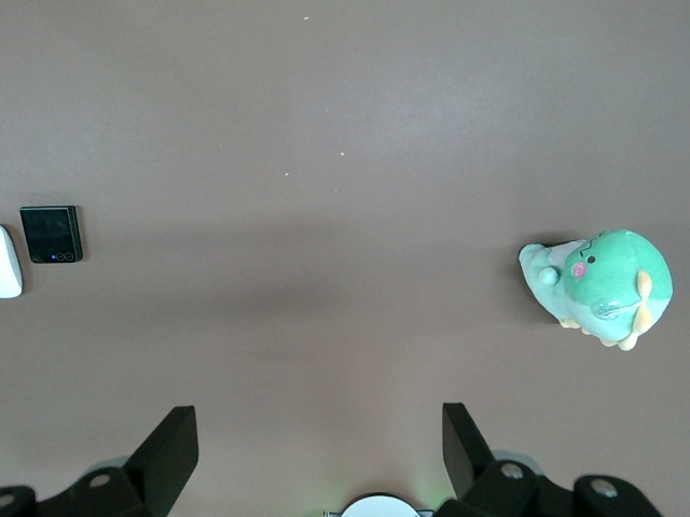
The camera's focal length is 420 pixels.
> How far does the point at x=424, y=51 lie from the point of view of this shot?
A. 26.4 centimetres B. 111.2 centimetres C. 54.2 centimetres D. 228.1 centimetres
C. 54.2 centimetres
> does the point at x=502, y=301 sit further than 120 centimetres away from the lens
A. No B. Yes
A. No
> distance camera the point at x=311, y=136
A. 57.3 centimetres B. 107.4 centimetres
A. 57.3 centimetres
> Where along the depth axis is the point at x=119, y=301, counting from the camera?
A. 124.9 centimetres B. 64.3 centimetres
B. 64.3 centimetres
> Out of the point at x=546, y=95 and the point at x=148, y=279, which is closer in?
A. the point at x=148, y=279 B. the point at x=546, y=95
B. the point at x=546, y=95
